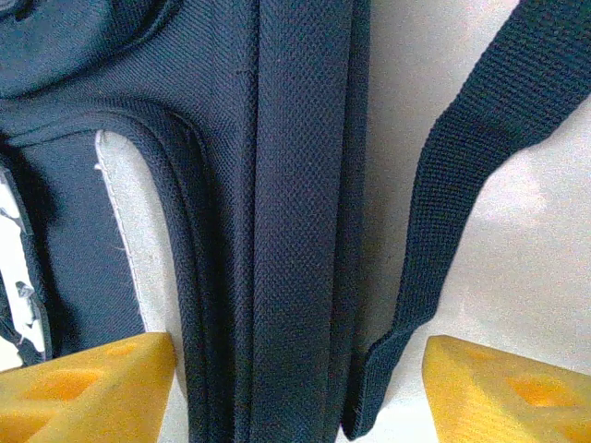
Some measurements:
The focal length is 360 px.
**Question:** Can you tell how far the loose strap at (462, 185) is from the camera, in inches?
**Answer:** 3.8 in.

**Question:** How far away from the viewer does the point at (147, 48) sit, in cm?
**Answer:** 10.7 cm.

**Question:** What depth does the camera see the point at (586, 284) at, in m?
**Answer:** 0.088 m.

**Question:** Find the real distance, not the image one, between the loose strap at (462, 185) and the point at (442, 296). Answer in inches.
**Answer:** 1.4 in.

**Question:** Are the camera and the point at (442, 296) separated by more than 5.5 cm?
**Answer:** Yes.

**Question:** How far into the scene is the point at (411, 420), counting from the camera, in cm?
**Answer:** 12.2 cm.

